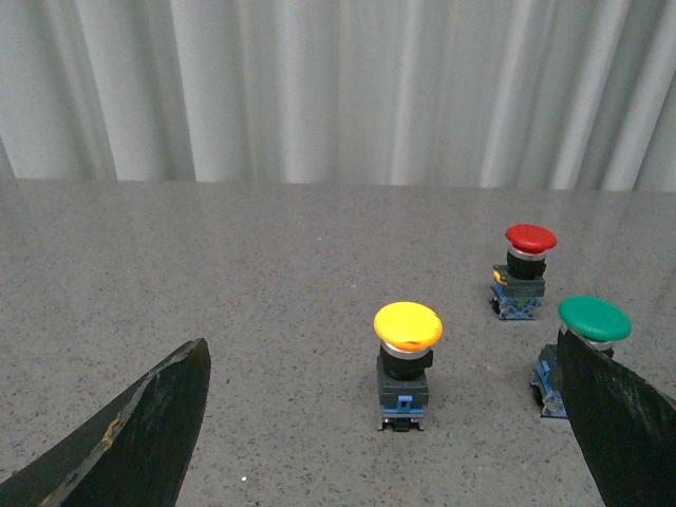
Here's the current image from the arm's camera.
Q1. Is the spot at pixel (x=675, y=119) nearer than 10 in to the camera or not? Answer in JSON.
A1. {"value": false}

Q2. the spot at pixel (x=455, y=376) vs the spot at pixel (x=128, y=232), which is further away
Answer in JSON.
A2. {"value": "spot at pixel (x=128, y=232)"}

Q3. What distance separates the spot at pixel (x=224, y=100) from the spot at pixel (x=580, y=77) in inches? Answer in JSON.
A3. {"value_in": 19.9}

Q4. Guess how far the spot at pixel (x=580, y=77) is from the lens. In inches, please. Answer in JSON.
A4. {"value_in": 22.8}

